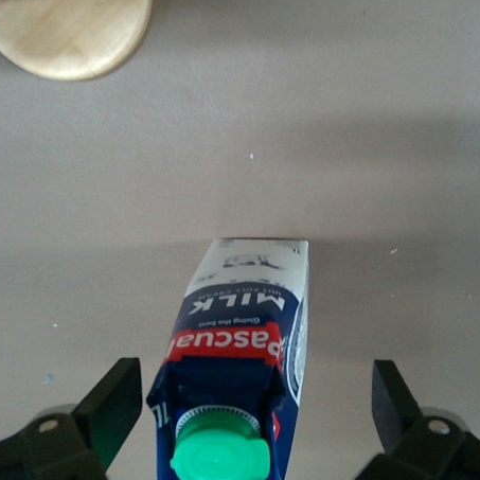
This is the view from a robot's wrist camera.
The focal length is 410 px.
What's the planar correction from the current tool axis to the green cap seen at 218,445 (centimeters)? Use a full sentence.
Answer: In the plane normal to the approach direction, the tool must move to align with the green cap seen at 218,445 by 1.2 centimetres left and 1.1 centimetres down.
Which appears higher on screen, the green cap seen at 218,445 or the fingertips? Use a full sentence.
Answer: The fingertips are higher in the shot.
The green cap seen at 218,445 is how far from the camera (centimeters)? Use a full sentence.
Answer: The green cap seen at 218,445 lies at roughly 14.3 centimetres from the camera.
